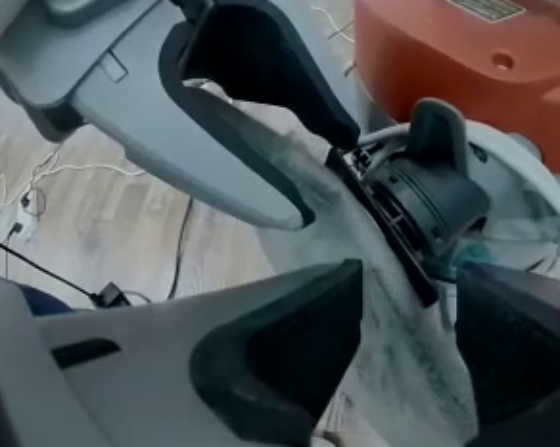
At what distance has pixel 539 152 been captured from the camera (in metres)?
0.116

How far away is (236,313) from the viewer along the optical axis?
0.261ft

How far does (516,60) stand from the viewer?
9.0 centimetres

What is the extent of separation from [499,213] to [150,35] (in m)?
0.202

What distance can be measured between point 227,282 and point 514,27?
619 mm

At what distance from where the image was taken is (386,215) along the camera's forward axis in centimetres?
13.5

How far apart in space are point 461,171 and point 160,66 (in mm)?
137

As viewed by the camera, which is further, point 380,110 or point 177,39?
point 380,110

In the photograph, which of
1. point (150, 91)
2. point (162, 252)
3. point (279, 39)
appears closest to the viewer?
point (150, 91)

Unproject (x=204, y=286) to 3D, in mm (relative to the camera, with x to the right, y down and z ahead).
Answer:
(-153, 128, 646)

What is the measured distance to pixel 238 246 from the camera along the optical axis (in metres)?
0.648

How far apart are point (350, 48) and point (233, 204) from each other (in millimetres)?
908

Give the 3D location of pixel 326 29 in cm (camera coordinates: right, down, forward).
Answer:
(12.2, -68.4, 89.4)

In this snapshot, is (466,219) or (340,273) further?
(466,219)

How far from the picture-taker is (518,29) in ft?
0.314

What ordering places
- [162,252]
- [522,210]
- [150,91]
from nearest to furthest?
[150,91]
[522,210]
[162,252]

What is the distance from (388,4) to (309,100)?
0.300ft

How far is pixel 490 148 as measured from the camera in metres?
0.106

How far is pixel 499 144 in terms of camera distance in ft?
0.343

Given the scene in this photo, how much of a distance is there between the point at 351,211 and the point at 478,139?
70 mm

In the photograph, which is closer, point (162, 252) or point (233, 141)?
point (233, 141)

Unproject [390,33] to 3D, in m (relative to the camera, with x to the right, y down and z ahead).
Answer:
(0.056, -0.107, 0.132)

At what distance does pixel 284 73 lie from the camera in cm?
12.9
